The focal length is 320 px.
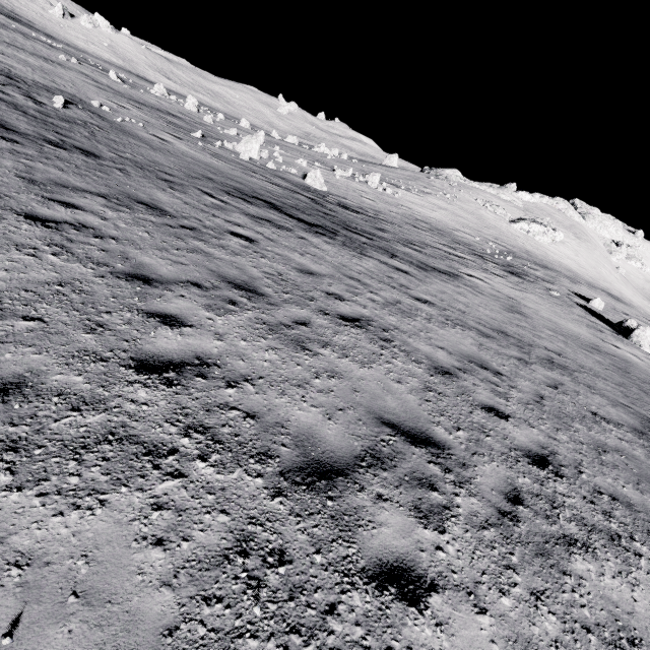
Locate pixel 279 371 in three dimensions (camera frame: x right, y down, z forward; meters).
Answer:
(-0.64, 0.65, 4.60)

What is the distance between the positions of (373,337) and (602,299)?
37.9m

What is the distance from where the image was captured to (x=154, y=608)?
2.09 meters

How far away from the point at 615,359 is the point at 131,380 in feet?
62.9

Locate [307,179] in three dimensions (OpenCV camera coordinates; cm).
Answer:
(-133, -1094, 2439)

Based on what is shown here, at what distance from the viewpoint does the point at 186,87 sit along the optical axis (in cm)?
7244

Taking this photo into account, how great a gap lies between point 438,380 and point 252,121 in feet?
291

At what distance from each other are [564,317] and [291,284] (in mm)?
18502

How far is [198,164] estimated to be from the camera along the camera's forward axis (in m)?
15.1

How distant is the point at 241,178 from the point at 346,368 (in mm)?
14280

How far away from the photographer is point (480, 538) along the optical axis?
351 cm

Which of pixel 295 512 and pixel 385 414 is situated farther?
pixel 385 414

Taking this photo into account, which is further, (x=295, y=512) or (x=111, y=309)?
(x=111, y=309)

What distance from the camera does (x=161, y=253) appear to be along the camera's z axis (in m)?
6.24

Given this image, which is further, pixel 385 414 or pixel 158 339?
pixel 385 414

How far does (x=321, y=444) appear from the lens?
12.3 ft

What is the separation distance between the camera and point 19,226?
16.9ft

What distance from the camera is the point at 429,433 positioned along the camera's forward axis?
15.5ft

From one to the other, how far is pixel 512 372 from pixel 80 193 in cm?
1091

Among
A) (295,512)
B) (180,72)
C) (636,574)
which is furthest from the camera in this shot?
(180,72)

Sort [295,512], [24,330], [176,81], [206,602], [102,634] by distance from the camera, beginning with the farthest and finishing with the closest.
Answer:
[176,81] > [24,330] > [295,512] > [206,602] > [102,634]

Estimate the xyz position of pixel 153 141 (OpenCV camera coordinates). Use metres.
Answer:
(-8.07, -8.65, 15.33)

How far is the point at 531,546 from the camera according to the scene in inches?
145
